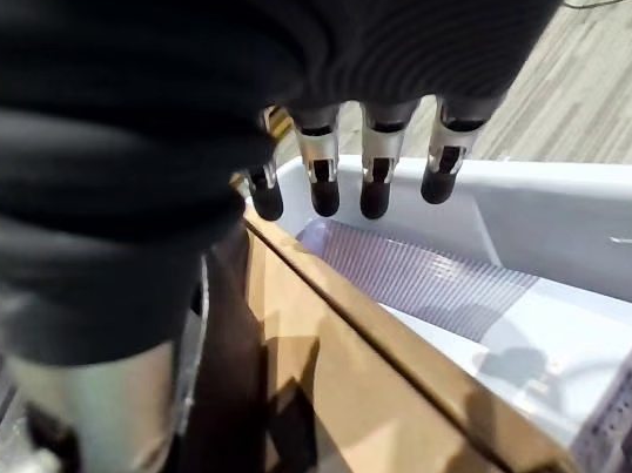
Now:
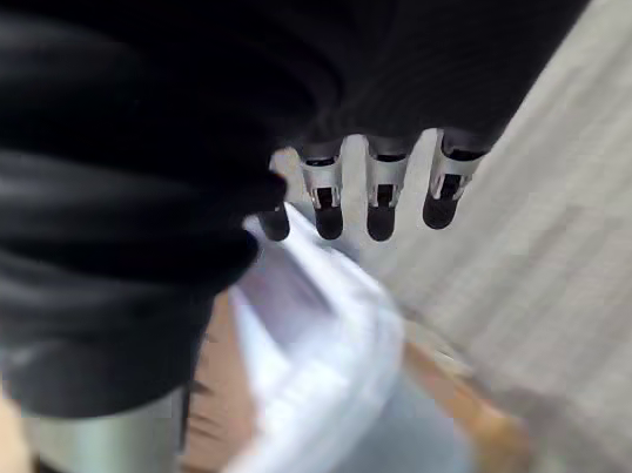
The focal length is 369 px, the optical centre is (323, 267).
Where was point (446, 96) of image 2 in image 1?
on the gripper
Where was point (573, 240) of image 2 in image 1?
out of view
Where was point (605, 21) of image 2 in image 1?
[606, 66]
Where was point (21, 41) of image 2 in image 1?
on the gripper
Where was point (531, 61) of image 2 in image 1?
on the gripper
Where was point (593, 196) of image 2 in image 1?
out of view
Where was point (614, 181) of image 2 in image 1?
out of view
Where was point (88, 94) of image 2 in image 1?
on the gripper
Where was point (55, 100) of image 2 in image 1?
on the gripper
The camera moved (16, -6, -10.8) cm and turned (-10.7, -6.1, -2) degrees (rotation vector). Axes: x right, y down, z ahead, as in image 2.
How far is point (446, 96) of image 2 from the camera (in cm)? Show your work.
Same point in image 1: it moves with the camera, so can't triangulate
Depth by eye ≈ 8.4 cm
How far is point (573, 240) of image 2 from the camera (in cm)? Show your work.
Same point in image 1: out of view, so can't triangulate
Depth by eye ≈ 63.8 cm
